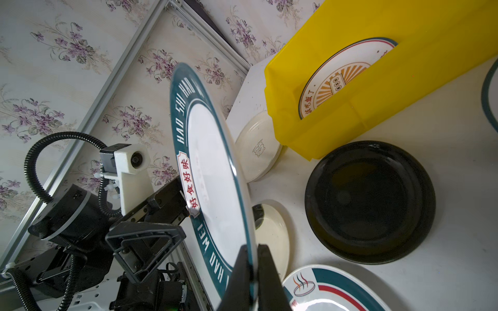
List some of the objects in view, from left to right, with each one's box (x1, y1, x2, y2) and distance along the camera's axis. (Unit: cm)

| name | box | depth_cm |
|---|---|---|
| cream plate | [236, 111, 282, 182] | 46.9 |
| cream plate | [255, 204, 289, 281] | 32.4 |
| yellow bag | [265, 0, 498, 160] | 18.2 |
| cream plate | [283, 265, 390, 311] | 23.4 |
| black plate | [305, 141, 435, 264] | 22.9 |

